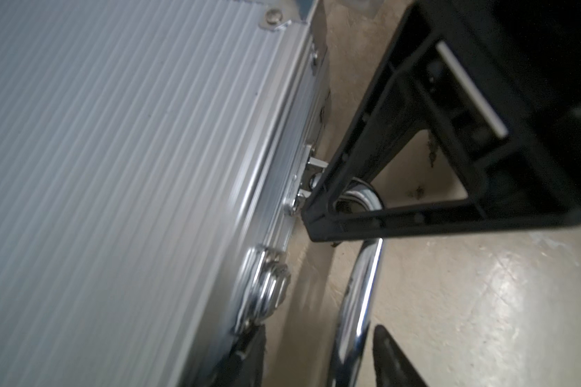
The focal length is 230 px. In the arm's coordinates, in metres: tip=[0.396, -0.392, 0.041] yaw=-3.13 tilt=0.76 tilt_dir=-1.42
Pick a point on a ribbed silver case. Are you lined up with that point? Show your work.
Ribbed silver case: pixel (159, 103)
Going straight down, the gripper lands at: (326, 326)
Gap right in the picture ≈ -0.050 m
Gap up in the picture ≈ 0.075 m
Picture right, in the arm's axes = (cos(yaw), sin(yaw)) = (cos(-3.13), sin(-3.13)) = (-1.000, -0.012)
Picture up, in the arm's axes = (-sin(yaw), cos(yaw)) = (0.012, -1.000)
Move = gap right × picture right + gap up × picture up = -0.050 × (-1.000, -0.012) + 0.075 × (0.012, -1.000) = (0.051, -0.074) m
New position = tip + move = (0.396, -0.392) + (0.051, -0.074) = (0.447, -0.466) m
Distance to move = √(0.051² + (-0.074)²) = 0.090 m
Lined up (within 0.02 m)? 0.090 ≥ 0.02, so no
